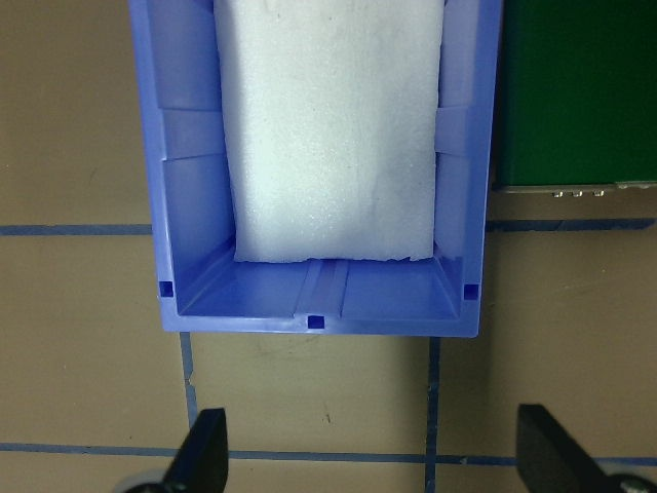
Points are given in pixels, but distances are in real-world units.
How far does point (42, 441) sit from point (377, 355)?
36.8 centimetres

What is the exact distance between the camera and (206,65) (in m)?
0.353

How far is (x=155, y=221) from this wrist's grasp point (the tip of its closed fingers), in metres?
0.195

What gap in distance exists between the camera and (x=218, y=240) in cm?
37.5

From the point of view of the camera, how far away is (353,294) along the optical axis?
0.339 metres

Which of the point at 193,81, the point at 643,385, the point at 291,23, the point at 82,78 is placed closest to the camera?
the point at 193,81

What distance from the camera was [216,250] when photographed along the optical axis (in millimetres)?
370

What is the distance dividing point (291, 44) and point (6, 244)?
329mm

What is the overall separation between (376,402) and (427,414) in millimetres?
51

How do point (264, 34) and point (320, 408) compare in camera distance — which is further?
point (320, 408)

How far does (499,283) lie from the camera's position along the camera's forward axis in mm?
429

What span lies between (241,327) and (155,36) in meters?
0.181

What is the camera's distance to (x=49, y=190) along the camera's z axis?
1.428 ft

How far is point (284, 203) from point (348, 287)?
0.298ft

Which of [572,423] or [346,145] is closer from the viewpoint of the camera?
[346,145]

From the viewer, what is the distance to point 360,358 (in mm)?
456

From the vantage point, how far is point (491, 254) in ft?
1.388

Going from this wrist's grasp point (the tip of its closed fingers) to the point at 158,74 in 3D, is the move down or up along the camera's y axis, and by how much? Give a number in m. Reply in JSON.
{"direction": "up", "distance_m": 0.159}

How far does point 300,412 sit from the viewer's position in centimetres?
47.4

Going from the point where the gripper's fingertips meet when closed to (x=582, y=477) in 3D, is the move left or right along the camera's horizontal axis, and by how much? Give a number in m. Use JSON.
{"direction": "right", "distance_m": 0.046}

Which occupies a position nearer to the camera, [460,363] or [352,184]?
[352,184]

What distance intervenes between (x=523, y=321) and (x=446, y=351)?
75mm

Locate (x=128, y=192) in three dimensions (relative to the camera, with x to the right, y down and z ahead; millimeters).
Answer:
(-183, -50, 430)

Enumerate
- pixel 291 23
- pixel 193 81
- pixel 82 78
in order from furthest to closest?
pixel 82 78, pixel 291 23, pixel 193 81

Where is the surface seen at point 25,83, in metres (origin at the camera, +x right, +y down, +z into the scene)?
(-0.267, -0.144, 0.413)

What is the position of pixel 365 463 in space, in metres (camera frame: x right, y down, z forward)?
(0.035, 0.218, 0.483)

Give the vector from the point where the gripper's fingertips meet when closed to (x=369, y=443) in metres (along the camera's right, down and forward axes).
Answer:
(0.025, 0.138, 0.317)
